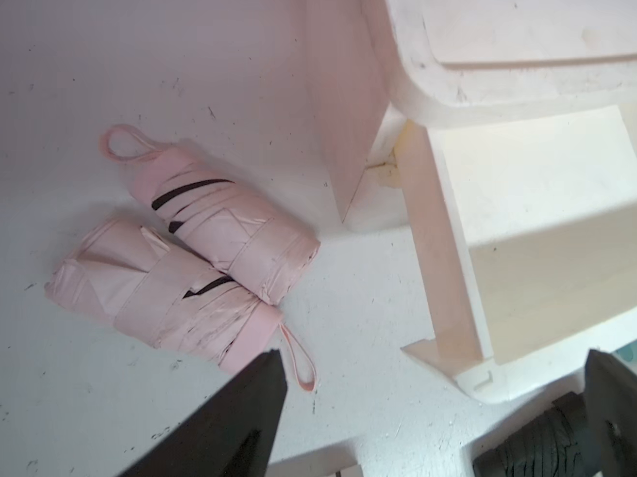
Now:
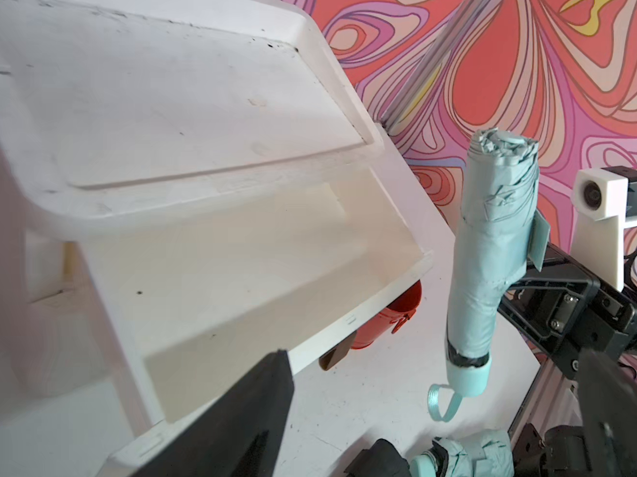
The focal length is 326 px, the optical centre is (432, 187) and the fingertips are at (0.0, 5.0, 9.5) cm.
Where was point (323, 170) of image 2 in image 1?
out of view
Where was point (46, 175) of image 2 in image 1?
[418, 44]
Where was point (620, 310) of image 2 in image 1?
out of view
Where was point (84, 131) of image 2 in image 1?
out of view
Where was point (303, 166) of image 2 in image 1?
out of view
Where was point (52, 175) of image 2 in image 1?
[423, 45]
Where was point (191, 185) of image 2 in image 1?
[534, 80]
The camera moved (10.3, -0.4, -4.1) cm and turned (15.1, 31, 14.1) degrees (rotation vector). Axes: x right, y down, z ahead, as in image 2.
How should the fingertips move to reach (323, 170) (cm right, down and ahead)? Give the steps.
Same point in image 1: out of view, so can't triangulate
Depth by eye ≈ 28.9 cm
Right of the camera = (x - centre x) × depth / focal length = (323 - 432) × 28.9 / 326 = -9.7 cm
Down from the camera = (y - centre y) × depth / focal length = (170 - 187) × 28.9 / 326 = -1.5 cm
From the fingertips = (right, down, depth) - fingertips = (-9.7, -1.5, 28.9) - (0.0, 5.0, 9.5) = (-9.7, -6.5, 19.4) cm
Between the fingers? no
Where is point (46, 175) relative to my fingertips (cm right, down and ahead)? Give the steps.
Same point in image 1: (418, 44)
Lens distortion: small
Without the rotation = (418, 44) rotated by (-15.1, -31, -14.1) degrees = (196, 152)
Disparity in x = 196 - 46 = 150 px
Pixels from centre = 196 - 432 = -236 px
Depth = (focal length × move right - pixels from centre × move ahead) / disparity = (326 × 10.3 - (-236) × (-4.1)) / 150 = (3357.8 - 967.6) / 150 = 2390.2 / 150 = 15.9 cm
Right of the camera = (x - centre x) × depth / focal length = (46 - 432) × 15.9 / 326 = -18.8 cm
Down from the camera = (y - centre y) × depth / focal length = (175 - 187) × 15.9 / 326 = -0.6 cm
From the fingertips = (right, down, depth) - fingertips = (-18.8, -0.6, 15.9) - (0.0, 5.0, 9.5) = (-18.8, -5.6, 6.4) cm
Between the fingers? no
